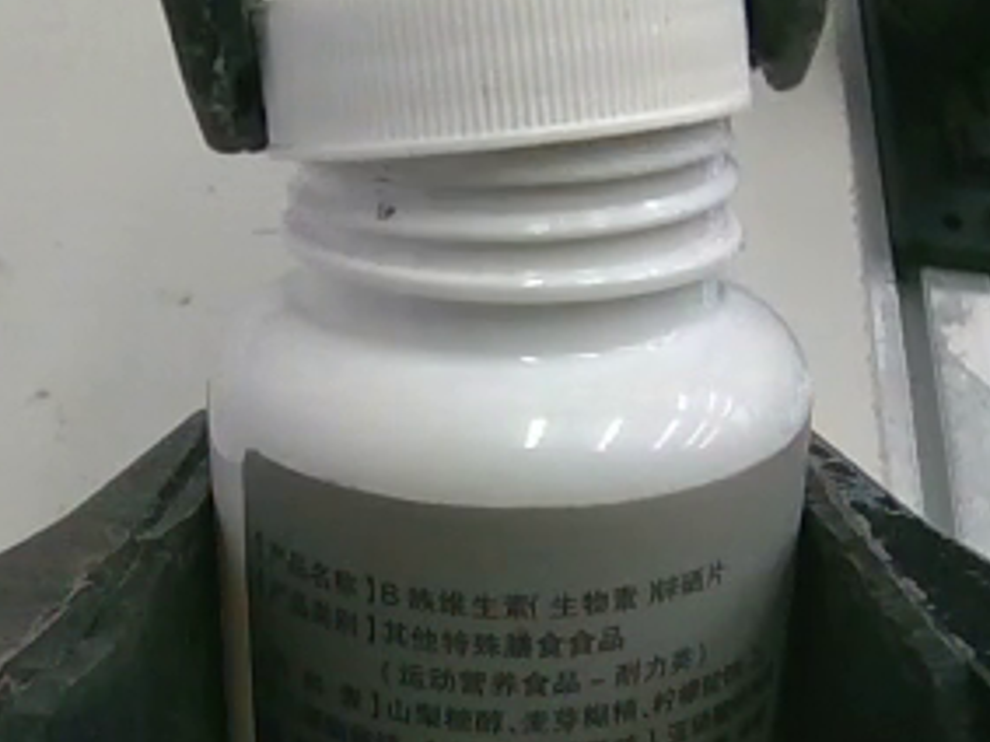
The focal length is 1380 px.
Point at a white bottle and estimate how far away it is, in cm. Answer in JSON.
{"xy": [512, 425], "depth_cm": 9.4}
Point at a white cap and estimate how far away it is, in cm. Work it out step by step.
Location: (501, 57)
Edge pixels: (264, 82), (744, 34)
Span in the image = √((744 - 264)² + (82 - 34)²) = 482 px
Actual span ≈ 3.5 cm
Depth = focal length · actual span / span in the image = 1380 · 3.5 / 482 = 10.0 cm
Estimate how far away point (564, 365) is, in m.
0.10
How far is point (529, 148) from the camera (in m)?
0.09
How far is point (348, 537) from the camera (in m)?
0.10
